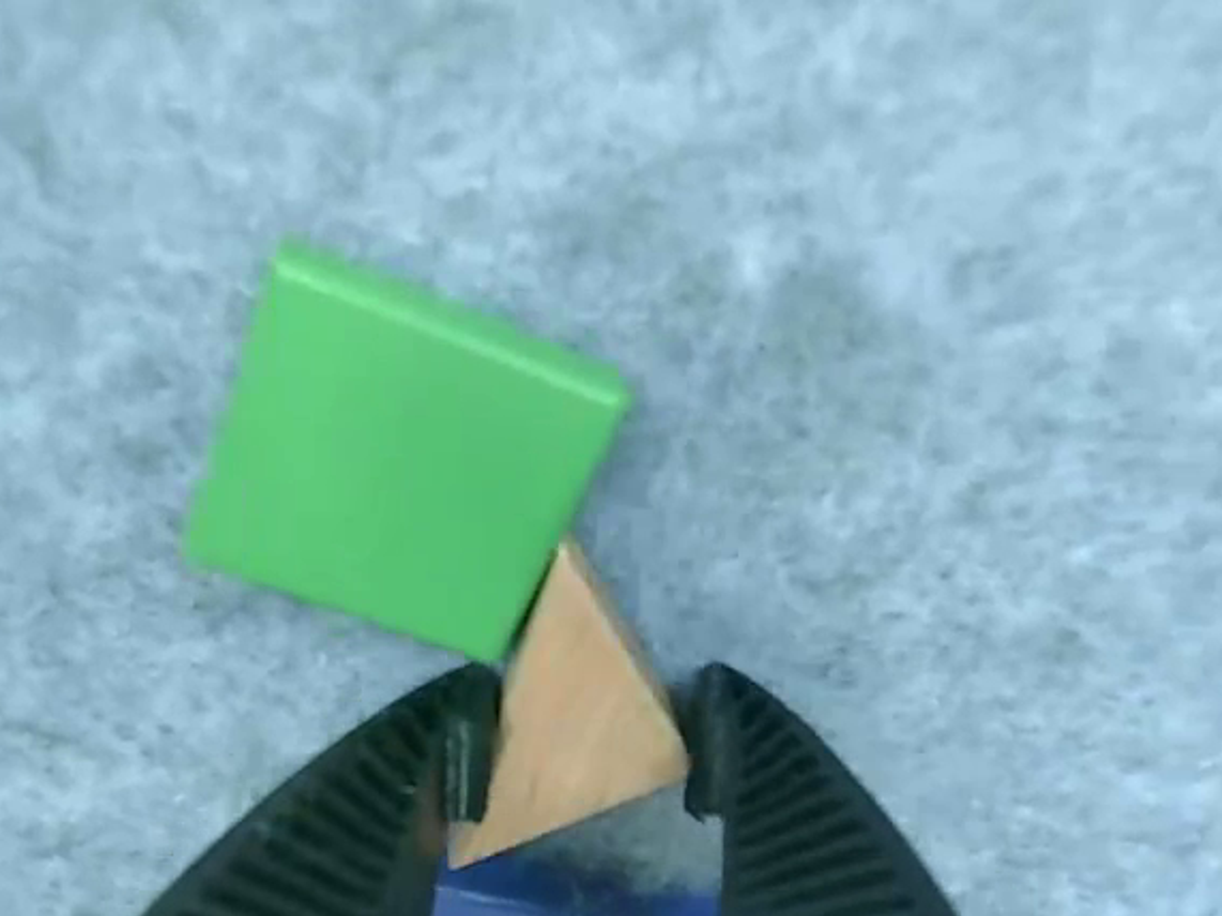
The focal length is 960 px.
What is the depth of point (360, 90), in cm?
8.9
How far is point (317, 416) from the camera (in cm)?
9.3
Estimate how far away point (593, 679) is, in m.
0.105
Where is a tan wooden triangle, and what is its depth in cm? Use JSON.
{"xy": [566, 739], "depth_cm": 10.8}
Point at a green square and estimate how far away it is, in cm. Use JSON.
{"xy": [403, 452], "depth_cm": 9.5}
